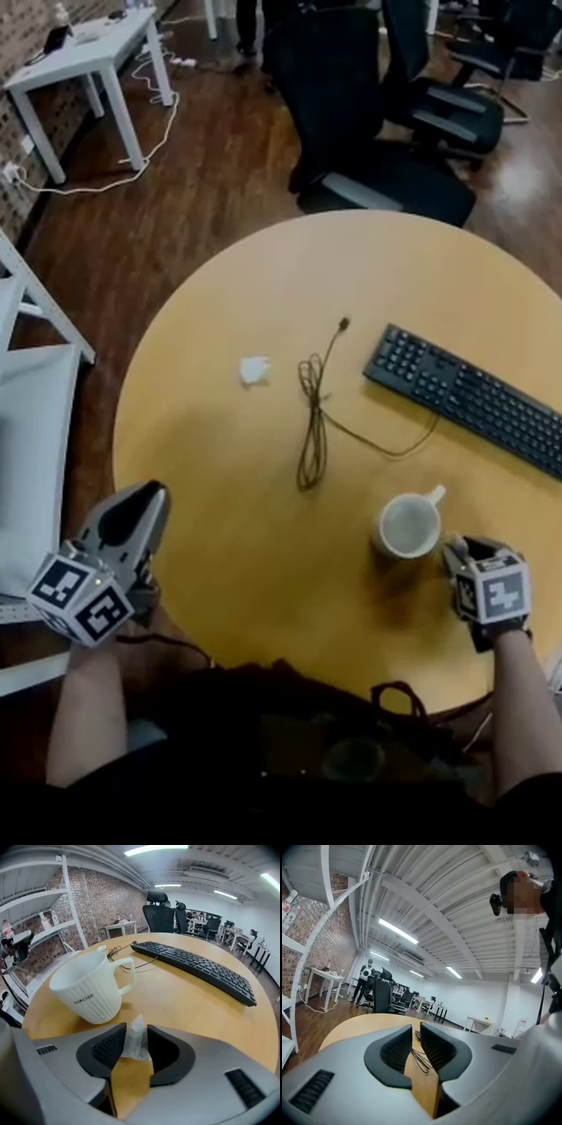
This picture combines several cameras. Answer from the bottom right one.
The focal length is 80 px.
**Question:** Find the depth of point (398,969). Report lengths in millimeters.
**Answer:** 4538 mm

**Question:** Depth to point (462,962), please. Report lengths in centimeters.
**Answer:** 333.6 cm

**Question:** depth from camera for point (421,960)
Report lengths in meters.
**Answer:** 4.270 m

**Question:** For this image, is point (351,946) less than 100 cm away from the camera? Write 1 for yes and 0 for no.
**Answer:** 0

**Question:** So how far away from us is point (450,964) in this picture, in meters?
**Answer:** 3.841 m

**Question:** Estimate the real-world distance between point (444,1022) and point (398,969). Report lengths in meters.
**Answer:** 3.702 m

